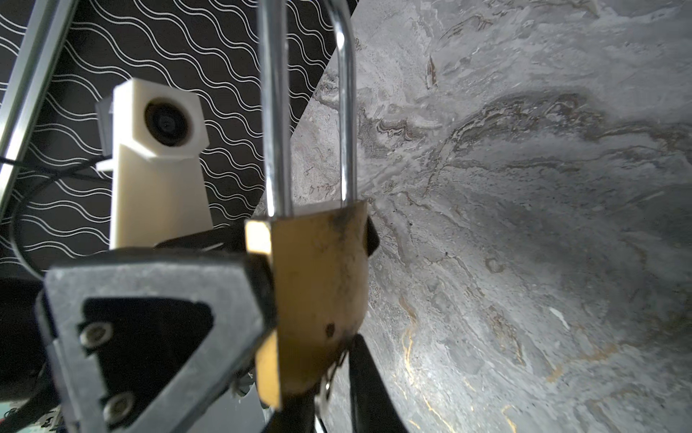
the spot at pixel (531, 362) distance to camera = 17.6 centimetres.
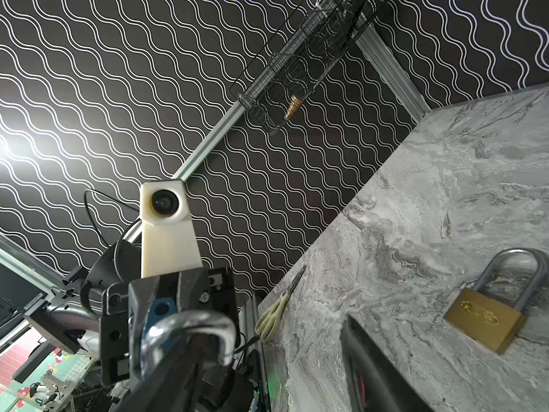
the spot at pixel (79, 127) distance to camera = 55.7 centimetres.
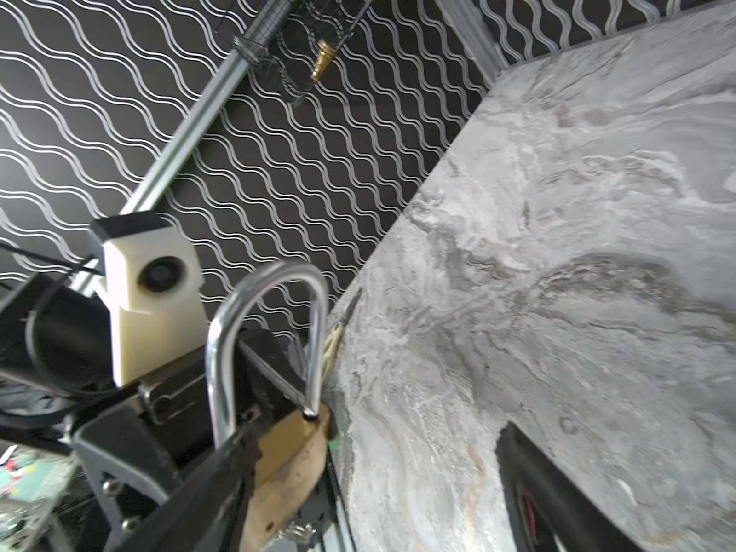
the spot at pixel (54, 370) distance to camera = 18.7 centimetres.
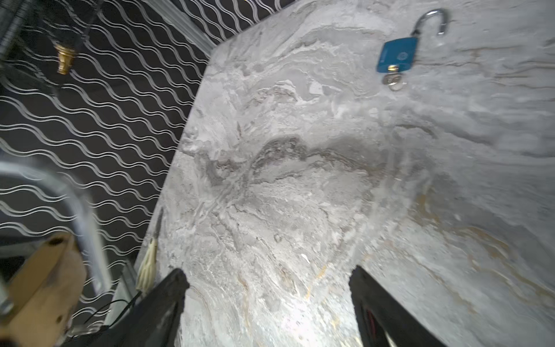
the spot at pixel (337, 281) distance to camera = 22.0 centimetres.
